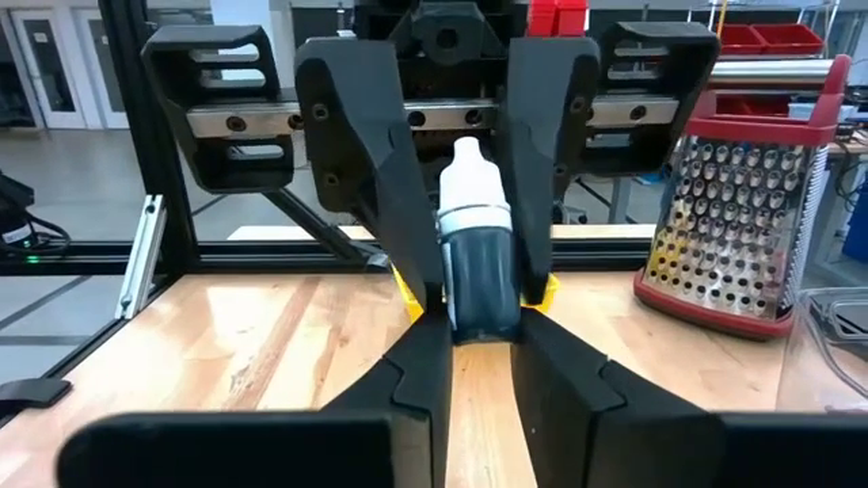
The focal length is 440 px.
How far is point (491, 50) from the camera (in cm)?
15.5
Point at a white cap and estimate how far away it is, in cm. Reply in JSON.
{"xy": [471, 185], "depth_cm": 10.7}
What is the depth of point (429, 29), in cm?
14.7
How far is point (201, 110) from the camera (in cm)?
15.0
